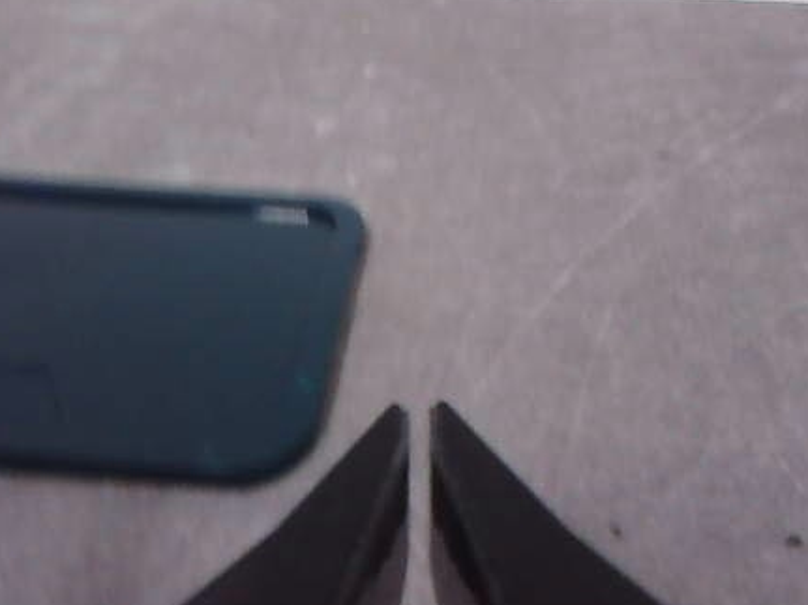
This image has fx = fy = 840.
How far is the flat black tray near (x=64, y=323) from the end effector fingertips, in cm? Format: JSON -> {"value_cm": 24.0}
